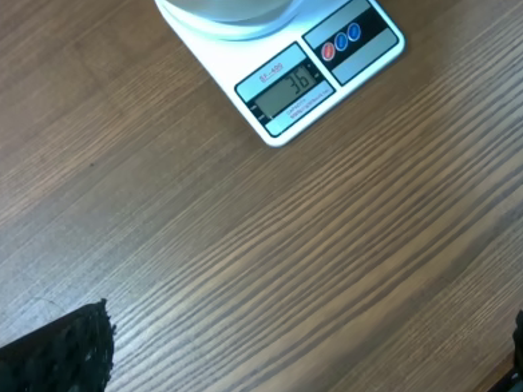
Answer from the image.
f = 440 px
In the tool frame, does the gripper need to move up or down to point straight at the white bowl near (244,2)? up
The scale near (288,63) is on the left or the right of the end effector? left
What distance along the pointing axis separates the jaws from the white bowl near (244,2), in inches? 9.6
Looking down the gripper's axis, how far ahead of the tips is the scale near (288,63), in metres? 0.297
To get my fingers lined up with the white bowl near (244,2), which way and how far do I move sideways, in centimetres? left 5.4
